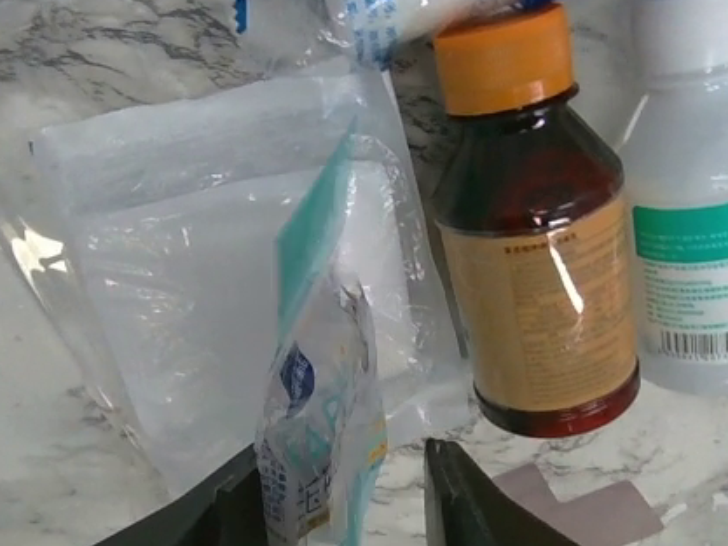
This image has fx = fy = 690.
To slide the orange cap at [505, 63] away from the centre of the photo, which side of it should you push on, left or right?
left
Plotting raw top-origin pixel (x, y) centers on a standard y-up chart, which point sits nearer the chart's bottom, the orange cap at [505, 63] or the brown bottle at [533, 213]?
the orange cap
